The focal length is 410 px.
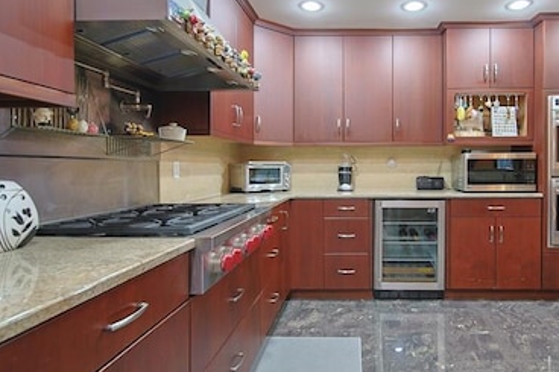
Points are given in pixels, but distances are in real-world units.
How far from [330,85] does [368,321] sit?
6.84 feet

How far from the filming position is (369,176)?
4.00 m

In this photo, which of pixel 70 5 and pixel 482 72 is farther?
pixel 482 72

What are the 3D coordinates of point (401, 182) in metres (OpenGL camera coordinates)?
(1.24, 0.03, -3.93)

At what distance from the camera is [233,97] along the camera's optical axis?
3025mm

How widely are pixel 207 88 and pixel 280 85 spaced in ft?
4.48

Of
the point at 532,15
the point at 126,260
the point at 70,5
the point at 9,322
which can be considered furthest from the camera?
the point at 532,15

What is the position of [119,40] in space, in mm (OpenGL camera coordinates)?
(-600, 570, -1706)

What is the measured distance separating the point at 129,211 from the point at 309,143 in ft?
6.47

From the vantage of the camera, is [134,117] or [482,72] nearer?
[134,117]

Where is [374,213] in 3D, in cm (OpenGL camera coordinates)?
(83, -23, -341)

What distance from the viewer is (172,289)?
4.26 ft

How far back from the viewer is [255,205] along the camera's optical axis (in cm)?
260

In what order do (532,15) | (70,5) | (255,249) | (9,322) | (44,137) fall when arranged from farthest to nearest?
(532,15) → (255,249) → (44,137) → (70,5) → (9,322)

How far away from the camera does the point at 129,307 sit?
3.55 feet

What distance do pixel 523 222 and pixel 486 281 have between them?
0.59m

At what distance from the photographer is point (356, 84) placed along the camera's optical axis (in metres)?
3.70

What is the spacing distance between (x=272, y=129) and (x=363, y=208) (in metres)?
1.08

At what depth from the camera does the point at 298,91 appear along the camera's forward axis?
3.79 m

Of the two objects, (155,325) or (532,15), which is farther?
(532,15)

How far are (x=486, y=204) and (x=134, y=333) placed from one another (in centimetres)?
297

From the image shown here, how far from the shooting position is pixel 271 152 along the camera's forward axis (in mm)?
4214

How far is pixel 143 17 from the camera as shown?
1.38m
